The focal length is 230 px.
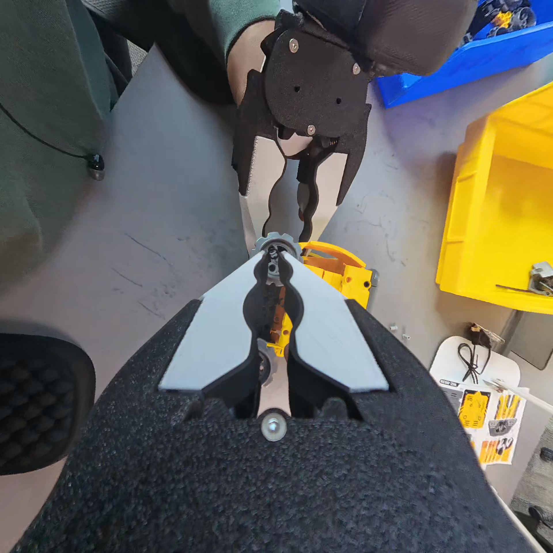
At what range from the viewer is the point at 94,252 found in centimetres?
23.2

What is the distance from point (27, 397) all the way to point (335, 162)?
13.29 inches

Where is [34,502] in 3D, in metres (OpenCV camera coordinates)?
(-0.244, 0.228, 0.234)

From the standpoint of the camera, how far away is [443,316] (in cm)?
33.0

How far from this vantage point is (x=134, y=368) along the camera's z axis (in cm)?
6.8

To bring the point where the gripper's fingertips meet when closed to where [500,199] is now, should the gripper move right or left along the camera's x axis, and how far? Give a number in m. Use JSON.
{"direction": "right", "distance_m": 0.317}

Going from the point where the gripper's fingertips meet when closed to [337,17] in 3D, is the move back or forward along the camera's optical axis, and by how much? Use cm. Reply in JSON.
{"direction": "back", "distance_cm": 6.3}

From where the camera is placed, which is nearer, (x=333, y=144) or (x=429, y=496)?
(x=429, y=496)

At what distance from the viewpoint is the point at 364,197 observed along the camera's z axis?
29.2cm

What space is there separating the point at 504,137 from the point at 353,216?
0.676 feet

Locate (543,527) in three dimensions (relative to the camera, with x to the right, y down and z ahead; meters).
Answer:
(1.584, 1.487, 1.375)

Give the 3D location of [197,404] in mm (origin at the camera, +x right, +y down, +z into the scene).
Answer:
(-21, 33, 60)

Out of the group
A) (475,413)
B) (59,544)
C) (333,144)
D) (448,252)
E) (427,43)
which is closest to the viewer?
(59,544)

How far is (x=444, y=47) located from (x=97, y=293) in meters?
0.303

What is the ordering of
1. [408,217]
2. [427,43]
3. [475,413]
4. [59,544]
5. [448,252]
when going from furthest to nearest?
[475,413] > [408,217] > [448,252] > [427,43] > [59,544]

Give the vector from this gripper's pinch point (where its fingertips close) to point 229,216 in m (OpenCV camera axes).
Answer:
(-0.053, -0.053, 0.106)

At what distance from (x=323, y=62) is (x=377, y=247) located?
211 millimetres

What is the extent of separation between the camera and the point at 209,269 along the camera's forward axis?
0.845ft

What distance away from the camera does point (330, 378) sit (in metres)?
0.066

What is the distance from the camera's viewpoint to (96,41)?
0.204m

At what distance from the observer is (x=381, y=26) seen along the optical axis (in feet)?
0.252

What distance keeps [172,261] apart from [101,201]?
0.088 meters

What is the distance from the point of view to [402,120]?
29.6 centimetres

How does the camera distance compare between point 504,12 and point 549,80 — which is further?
point 549,80

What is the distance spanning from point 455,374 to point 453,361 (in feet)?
0.065

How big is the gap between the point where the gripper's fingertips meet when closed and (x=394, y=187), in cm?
23.5
